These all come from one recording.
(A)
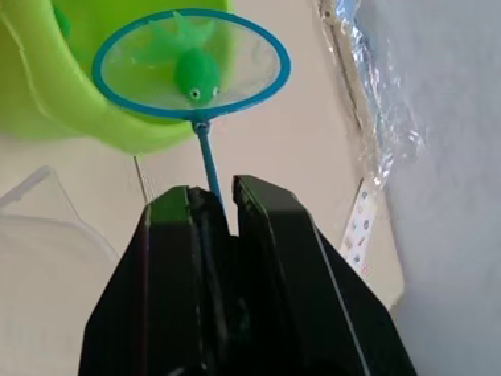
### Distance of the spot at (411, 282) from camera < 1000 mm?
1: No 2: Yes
2

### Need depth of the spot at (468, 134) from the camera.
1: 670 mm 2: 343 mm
1

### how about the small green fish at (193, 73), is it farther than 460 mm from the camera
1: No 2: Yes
1

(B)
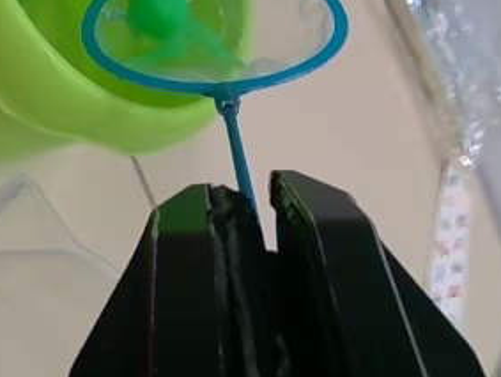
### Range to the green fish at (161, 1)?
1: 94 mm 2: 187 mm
2

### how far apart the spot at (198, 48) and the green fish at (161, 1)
17 mm

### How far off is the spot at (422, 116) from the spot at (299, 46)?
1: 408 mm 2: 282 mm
1

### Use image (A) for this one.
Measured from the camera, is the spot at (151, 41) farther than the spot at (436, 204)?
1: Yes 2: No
2

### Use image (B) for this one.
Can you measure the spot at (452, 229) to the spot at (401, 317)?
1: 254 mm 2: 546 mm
2

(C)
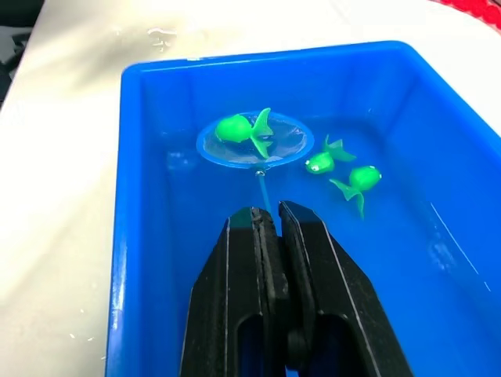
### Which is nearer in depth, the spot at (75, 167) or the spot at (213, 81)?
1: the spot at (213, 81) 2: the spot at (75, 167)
1

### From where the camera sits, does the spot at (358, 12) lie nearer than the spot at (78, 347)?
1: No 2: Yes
1

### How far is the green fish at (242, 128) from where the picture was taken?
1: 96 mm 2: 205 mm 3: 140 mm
2

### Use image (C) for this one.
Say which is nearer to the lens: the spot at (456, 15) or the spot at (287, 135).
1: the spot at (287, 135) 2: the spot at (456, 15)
1

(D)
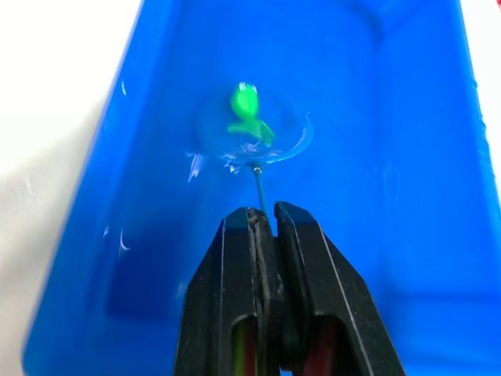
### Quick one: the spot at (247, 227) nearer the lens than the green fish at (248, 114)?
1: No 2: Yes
2

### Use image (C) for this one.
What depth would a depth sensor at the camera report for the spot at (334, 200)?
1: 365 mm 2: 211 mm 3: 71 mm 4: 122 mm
2

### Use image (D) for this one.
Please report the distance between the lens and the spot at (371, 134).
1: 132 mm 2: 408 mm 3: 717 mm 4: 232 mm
4

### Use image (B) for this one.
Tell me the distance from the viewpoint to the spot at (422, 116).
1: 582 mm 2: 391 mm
1

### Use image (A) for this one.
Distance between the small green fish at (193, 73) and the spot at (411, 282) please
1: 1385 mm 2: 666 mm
2

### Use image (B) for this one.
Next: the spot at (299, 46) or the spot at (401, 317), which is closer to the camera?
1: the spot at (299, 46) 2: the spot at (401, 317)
2

